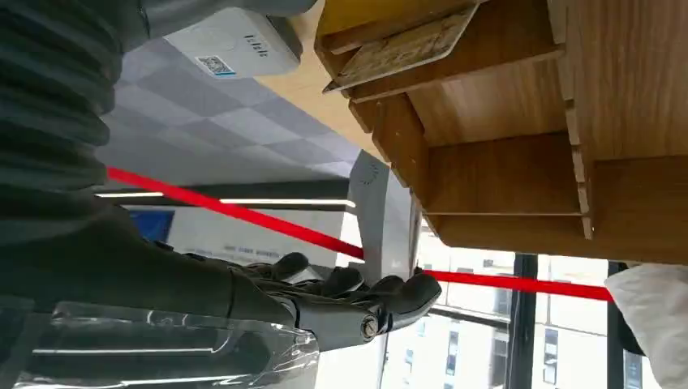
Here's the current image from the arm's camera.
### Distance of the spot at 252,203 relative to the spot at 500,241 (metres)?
Just about 4.21 meters.

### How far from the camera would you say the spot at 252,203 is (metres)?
4.26 meters or so.

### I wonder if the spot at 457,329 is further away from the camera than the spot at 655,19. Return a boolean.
true

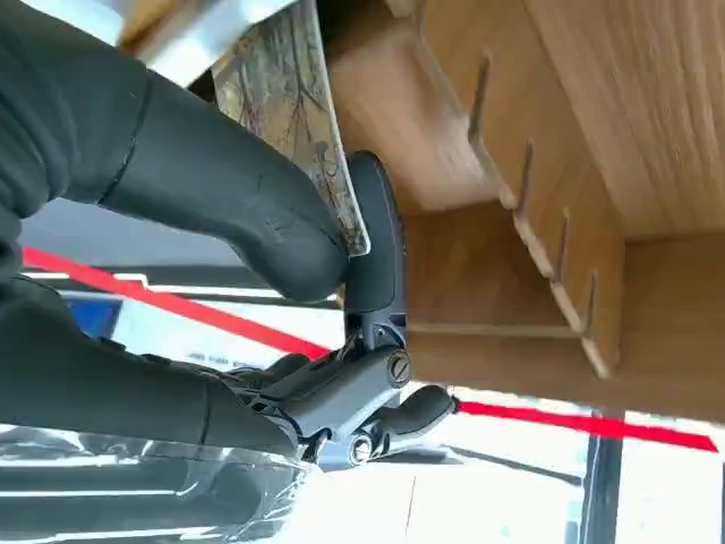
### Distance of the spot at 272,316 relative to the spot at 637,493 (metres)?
Just about 2.84 meters.

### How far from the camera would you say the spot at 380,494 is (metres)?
3.63 meters or so.

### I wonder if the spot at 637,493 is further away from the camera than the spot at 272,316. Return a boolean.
false

